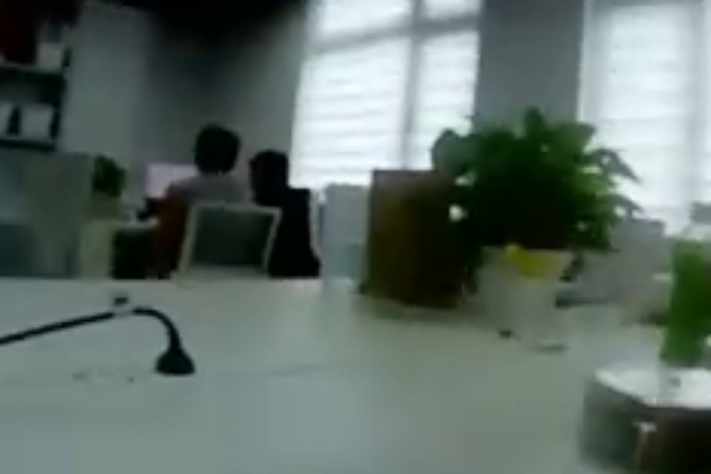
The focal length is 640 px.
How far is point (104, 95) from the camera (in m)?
4.614
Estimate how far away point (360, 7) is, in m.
4.046
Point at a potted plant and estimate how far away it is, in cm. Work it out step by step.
Position in the image: (530, 186)
Edges: (461, 238), (620, 187)
Size in the image = √((620 - 461)² + (238 - 187)²) = 167 px
Real size ≈ 29.2 cm
Distance from the camera = focal length × real size / size in the image = 640 × 29.2 / 167 = 111.9 cm
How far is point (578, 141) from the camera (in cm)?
108.3
